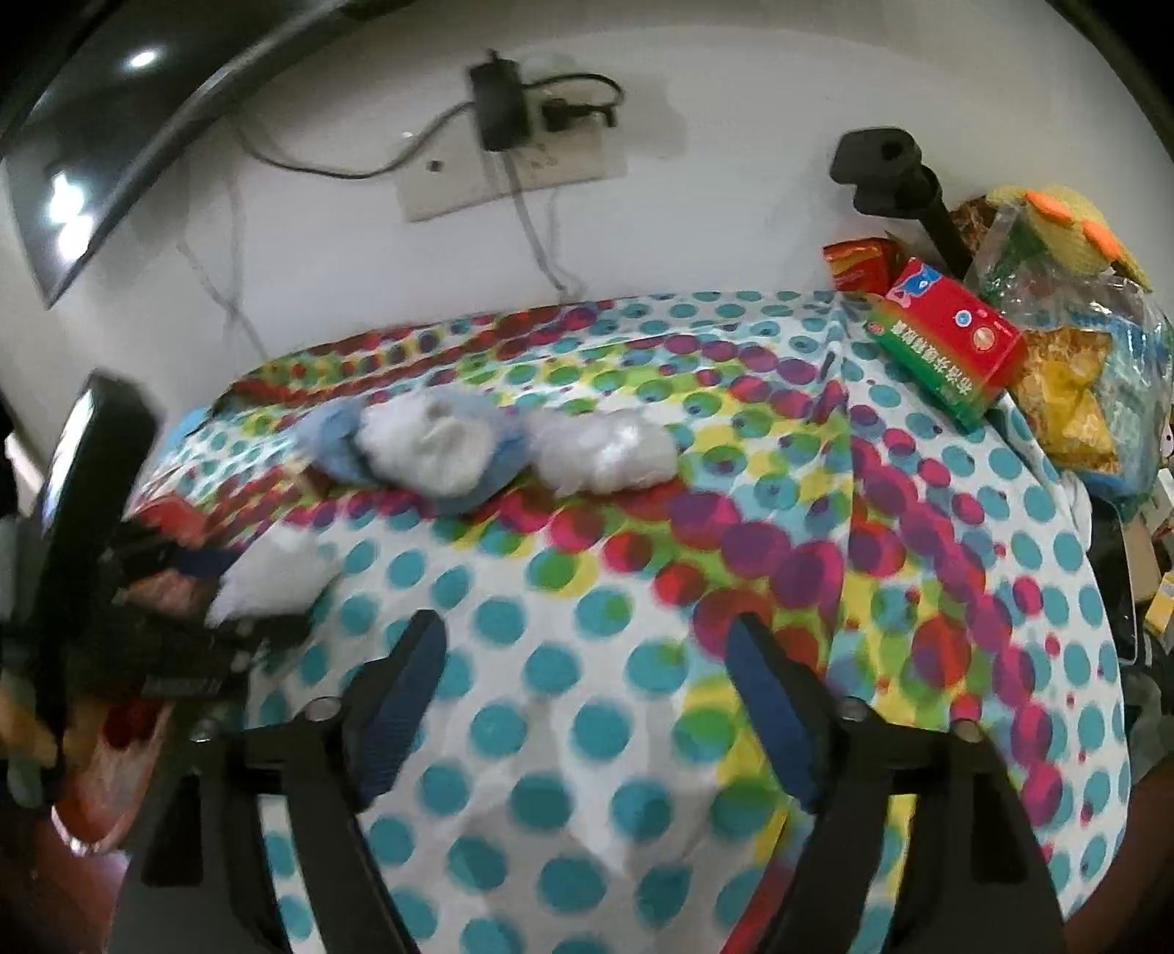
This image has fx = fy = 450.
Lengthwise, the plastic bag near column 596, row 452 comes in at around 0.069 meters.
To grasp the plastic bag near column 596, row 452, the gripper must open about 0.039 meters.
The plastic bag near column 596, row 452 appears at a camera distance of 0.207 meters.
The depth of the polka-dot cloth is 0.135 meters.
